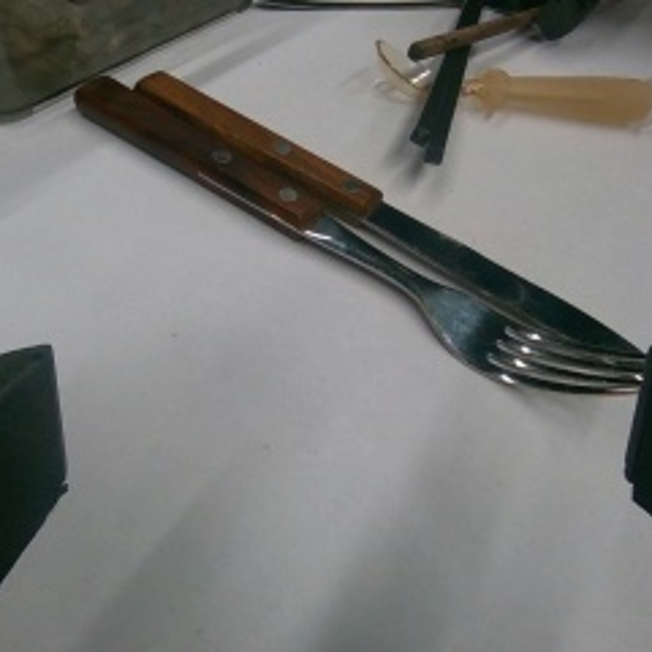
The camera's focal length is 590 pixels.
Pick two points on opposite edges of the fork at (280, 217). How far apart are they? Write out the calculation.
Real size ≈ 19.0 cm
Edge pixels: (86, 115), (612, 393)
Size in pixels = sqrt((612 - 86)^2 + (393 - 115)^2) = 595 px
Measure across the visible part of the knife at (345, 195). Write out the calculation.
Real size ≈ 17.5 cm
Edge pixels: (145, 76), (598, 346)
Size in pixels = sqrt((598 - 145)^2 + (346 - 76)^2) = 527 px
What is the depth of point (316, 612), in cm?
12.0
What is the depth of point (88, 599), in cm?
11.5
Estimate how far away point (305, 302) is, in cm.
17.1
